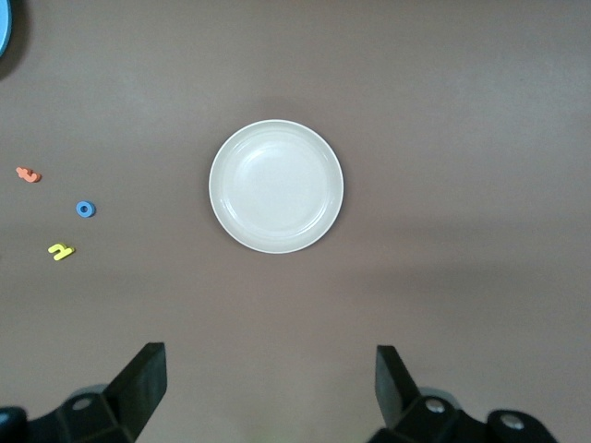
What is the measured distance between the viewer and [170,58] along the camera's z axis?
514 millimetres

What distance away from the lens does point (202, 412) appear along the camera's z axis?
2.082ft

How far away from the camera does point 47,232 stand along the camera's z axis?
56.8cm

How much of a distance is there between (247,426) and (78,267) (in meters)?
0.403

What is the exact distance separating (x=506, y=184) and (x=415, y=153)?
15.2 cm

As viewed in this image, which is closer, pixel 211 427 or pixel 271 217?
pixel 271 217

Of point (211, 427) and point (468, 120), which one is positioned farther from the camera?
point (211, 427)

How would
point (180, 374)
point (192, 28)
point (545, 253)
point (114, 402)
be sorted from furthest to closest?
point (180, 374)
point (545, 253)
point (192, 28)
point (114, 402)

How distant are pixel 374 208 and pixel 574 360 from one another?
442mm

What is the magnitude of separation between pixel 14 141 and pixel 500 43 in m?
0.736

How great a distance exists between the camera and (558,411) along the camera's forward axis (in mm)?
623

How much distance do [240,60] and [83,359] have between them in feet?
1.851

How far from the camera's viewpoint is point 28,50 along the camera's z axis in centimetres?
51.3

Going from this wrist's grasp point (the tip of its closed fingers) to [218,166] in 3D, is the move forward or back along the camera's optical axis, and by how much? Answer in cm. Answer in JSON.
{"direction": "forward", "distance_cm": 36.3}

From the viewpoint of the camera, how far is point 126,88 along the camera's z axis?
1.716 feet

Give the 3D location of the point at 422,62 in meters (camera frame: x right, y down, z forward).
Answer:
(0.180, -0.233, 0.514)

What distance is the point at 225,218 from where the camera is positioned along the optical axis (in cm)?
54.6

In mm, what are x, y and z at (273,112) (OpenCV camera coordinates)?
(-36, -164, 529)

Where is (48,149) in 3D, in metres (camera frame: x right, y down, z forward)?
(-0.382, -0.113, 0.541)

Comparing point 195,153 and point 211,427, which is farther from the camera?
point 211,427

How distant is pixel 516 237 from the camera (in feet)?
1.856

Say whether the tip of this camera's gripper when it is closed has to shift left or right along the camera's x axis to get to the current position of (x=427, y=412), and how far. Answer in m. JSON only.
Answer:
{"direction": "right", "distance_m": 0.048}

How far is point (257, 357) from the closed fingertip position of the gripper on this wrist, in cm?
48.3

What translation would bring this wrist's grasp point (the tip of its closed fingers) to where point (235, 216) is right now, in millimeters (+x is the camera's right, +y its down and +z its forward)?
(-85, -70, 390)

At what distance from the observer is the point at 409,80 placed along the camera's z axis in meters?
0.519

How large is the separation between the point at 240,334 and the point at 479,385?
0.426m

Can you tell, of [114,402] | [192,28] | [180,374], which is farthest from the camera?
[180,374]
